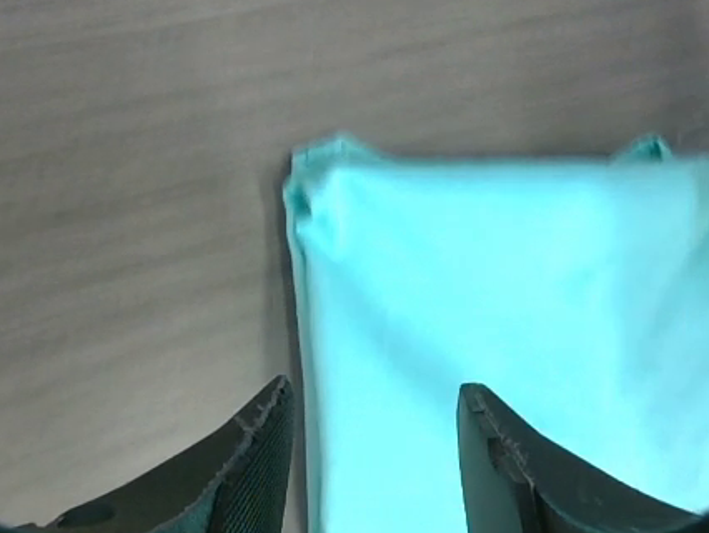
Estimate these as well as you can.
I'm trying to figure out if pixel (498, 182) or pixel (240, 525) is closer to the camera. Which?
pixel (240, 525)
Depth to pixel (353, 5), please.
about 27.3 cm
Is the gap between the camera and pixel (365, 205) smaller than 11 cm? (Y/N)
N
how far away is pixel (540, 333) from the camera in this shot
about 28.3 cm
